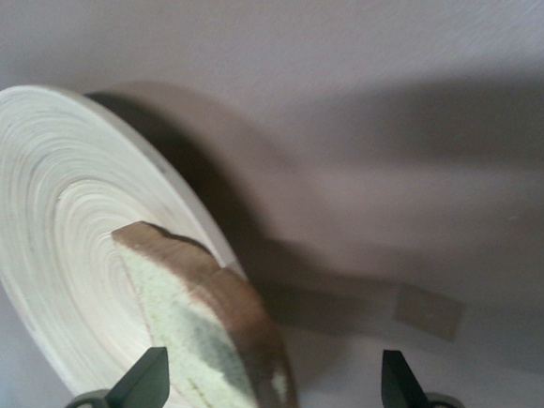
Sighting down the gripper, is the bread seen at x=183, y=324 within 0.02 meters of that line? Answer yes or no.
No

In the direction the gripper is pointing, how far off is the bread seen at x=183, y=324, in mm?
11

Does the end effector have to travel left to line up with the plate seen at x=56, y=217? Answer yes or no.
Yes

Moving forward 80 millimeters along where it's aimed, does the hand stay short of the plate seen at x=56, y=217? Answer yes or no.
Yes

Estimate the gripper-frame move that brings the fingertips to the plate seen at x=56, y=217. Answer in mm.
181 left, 53 up, 128 forward

